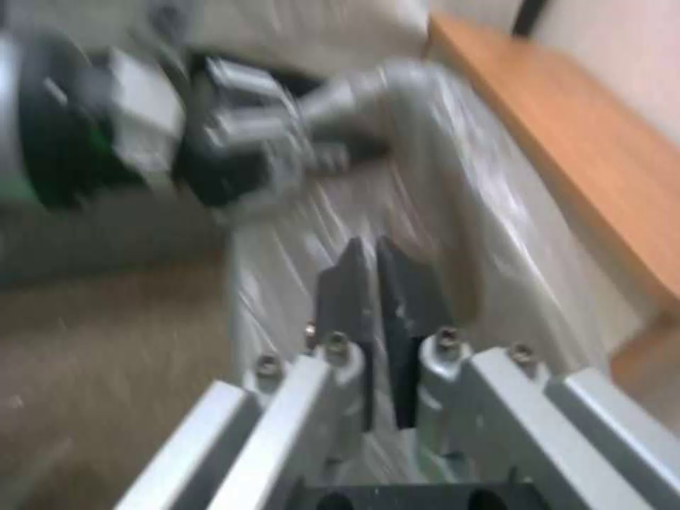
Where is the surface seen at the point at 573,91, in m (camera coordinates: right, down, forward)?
(0.322, -0.170, 0.473)

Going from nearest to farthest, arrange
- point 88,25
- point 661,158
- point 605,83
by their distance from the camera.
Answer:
point 88,25 → point 661,158 → point 605,83

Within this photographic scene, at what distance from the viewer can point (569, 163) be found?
1.075 ft

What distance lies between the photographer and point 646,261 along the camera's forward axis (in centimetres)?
26.4

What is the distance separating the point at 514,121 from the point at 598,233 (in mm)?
119

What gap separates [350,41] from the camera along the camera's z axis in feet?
1.716

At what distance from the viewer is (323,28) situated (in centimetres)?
49.1

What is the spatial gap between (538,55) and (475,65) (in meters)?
0.203

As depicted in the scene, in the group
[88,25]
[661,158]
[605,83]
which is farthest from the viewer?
[605,83]

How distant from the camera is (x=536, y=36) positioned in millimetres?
677

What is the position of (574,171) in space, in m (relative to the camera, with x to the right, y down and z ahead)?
(0.219, -0.058, 0.320)

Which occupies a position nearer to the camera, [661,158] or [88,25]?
[88,25]

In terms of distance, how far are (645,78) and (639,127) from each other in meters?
0.110

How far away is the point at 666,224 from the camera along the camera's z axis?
12.34 inches

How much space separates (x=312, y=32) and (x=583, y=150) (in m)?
0.357

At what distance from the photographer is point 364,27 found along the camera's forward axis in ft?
1.703

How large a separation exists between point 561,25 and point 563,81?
8.81 inches

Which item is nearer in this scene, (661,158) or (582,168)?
(582,168)

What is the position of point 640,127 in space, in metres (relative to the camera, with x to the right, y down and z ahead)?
(0.415, -0.131, 0.472)

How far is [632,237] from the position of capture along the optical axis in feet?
0.919

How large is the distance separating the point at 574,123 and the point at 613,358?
0.685 ft

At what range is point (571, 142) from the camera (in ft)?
1.189
